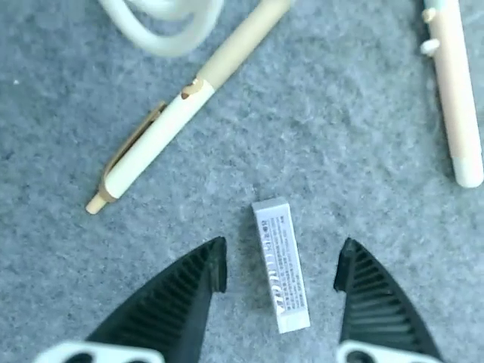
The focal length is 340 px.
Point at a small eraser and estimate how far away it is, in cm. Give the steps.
Position in the image: (280, 265)
Edges: (269, 200), (297, 330)
Apparent span = √((297 - 269)² + (330 - 200)²) = 133 px
Real span ≈ 6.1 cm
Depth = focal length × real span / apparent span = 340 × 6.1 / 133 = 15.6 cm
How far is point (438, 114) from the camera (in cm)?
15.9
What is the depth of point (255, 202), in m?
0.162
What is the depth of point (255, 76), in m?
0.152
